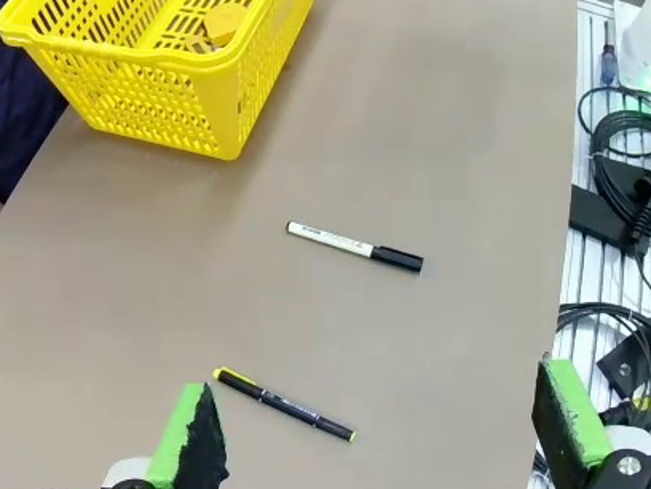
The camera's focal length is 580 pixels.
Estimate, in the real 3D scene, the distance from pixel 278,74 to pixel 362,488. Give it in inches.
Approximately 17.7 inches.
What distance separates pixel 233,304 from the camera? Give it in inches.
Pixel 233,304 sits about 21.1 inches away.
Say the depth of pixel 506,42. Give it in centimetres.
Depth: 69.4 centimetres.
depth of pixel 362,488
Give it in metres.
Close to 0.456 metres.
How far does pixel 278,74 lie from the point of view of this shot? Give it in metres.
0.645 metres or so.
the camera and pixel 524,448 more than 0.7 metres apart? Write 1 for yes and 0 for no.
0
